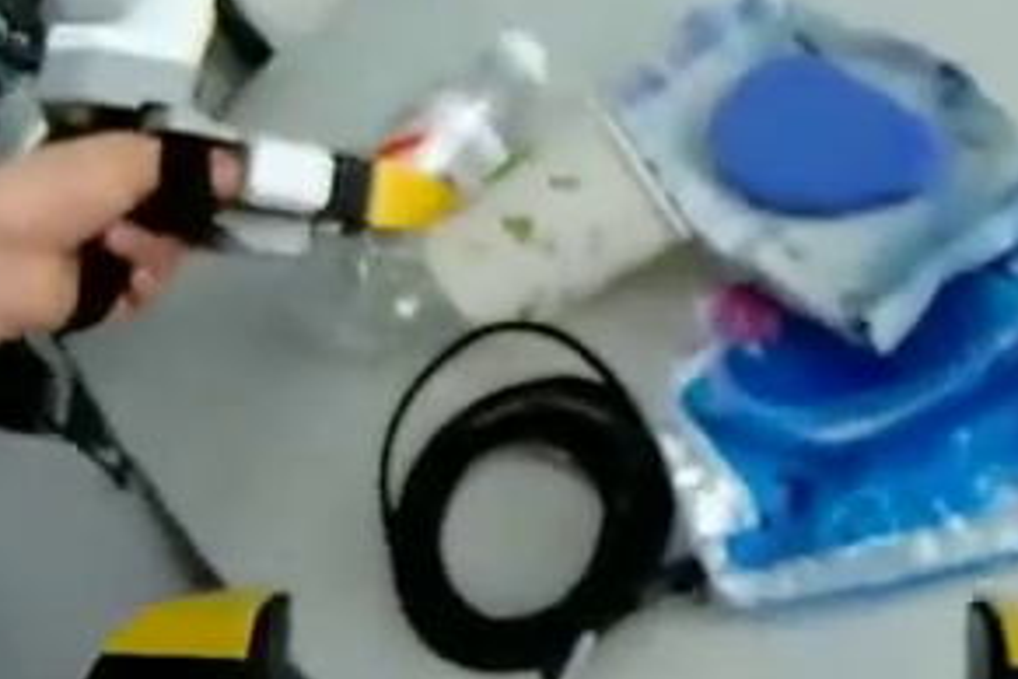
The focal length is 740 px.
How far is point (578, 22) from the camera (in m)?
0.434
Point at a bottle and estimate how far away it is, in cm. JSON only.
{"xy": [376, 299], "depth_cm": 34.7}
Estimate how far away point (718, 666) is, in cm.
18.6
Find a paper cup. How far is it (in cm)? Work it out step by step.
Pixel: (568, 222)
Edge pixels: (450, 295), (639, 169)
Size in pixels = √((639 − 450)² + (295 − 169)²) = 227 px
Actual size ≈ 7.9 cm
Distance from the camera = focal length × actual size ÷ size in pixels = 740 × 7.9 ÷ 227 = 25.8 cm
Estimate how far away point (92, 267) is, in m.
0.226
